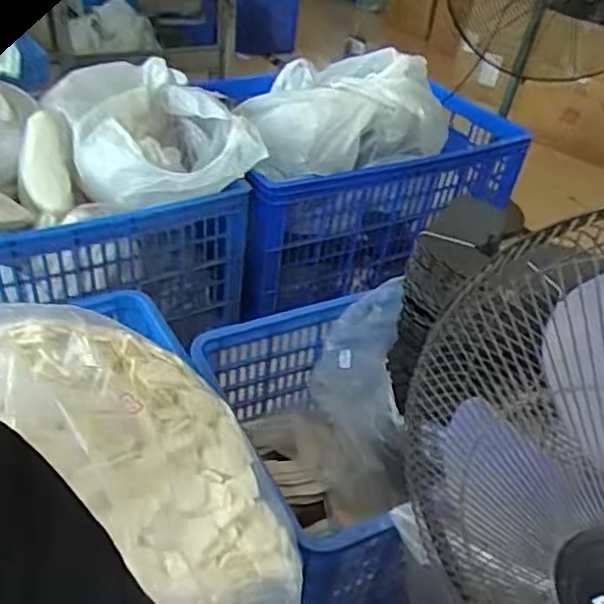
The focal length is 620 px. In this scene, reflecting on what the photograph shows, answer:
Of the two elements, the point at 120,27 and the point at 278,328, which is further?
the point at 120,27

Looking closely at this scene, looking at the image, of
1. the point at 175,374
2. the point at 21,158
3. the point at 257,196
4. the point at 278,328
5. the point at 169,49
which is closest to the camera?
the point at 175,374

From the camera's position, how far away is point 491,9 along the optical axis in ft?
7.586

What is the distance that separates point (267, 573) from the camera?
0.657m

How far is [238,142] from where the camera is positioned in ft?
4.268

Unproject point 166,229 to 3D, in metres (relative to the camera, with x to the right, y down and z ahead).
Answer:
(-0.305, -0.163, 1.386)

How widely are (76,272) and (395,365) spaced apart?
0.689m

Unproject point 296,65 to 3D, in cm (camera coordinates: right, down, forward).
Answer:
(-1.7, -73.0, 190.0)

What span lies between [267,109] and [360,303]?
0.639 m

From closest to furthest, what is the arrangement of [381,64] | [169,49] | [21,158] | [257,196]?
1. [21,158]
2. [257,196]
3. [381,64]
4. [169,49]

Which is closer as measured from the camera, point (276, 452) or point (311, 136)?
point (276, 452)

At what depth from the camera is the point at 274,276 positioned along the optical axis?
64.71 inches

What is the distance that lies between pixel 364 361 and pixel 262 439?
24.7 centimetres

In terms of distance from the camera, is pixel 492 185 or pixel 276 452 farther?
pixel 492 185

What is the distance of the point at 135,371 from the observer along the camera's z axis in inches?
30.46

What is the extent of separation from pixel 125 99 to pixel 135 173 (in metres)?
0.182

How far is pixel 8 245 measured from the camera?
44.99 inches

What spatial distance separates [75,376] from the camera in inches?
28.19

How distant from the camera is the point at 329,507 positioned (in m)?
1.076

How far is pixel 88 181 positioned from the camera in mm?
1268

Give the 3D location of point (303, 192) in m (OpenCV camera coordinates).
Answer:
(0.004, -0.270, 1.520)

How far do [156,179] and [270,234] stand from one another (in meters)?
0.367

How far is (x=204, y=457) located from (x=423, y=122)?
1.203 meters
